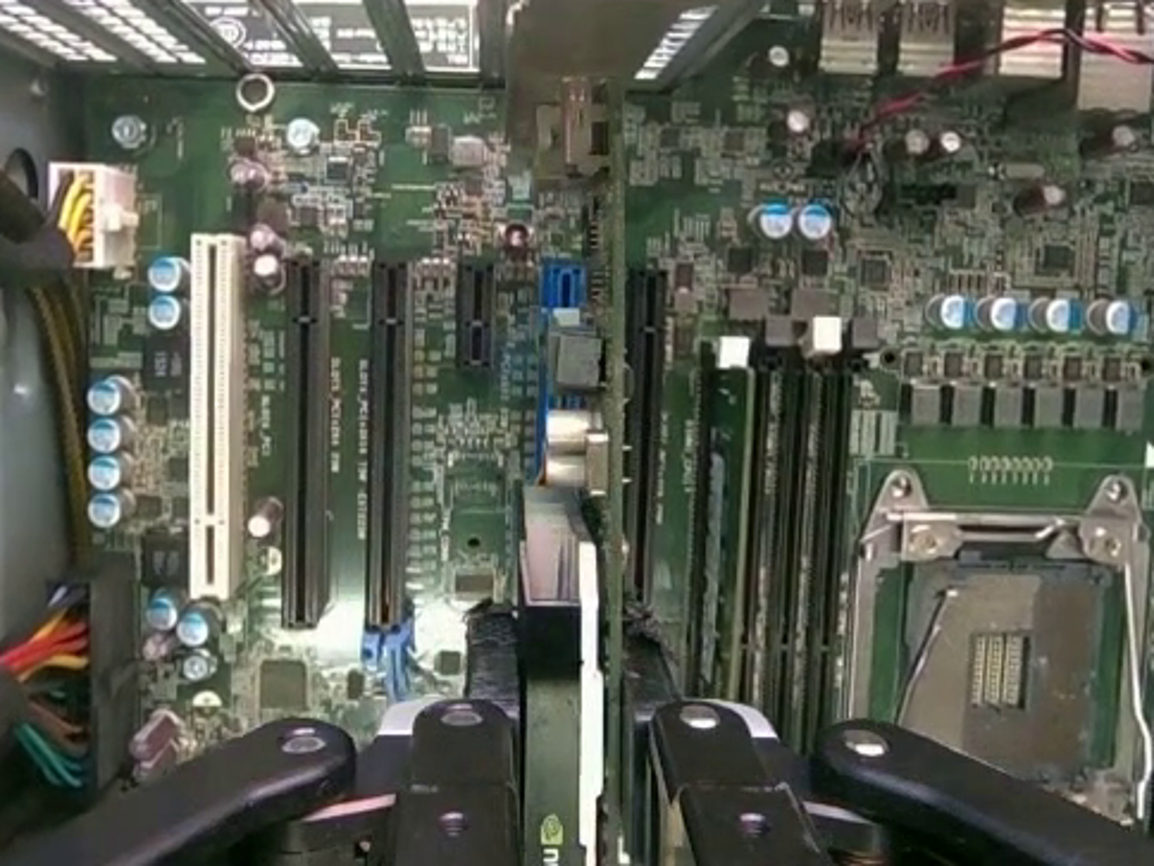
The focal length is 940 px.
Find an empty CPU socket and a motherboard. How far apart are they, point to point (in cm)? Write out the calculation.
Empty CPU socket: pixel (1002, 647), depth ≈ 23.9 cm
Motherboard: pixel (392, 172), depth ≈ 22.8 cm
Difference in the image plane ≈ 19.6 cm
Depth difference = 23.9 − 22.8 = 1.1 cm
Distance = √(difference in the image plane² + depth difference²) = √(19.6² + 1.1²) = 19.6 cm
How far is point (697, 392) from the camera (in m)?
0.232
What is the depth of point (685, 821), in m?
0.084
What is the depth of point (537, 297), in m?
0.231
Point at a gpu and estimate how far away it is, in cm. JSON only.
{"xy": [561, 693], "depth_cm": 12.4}
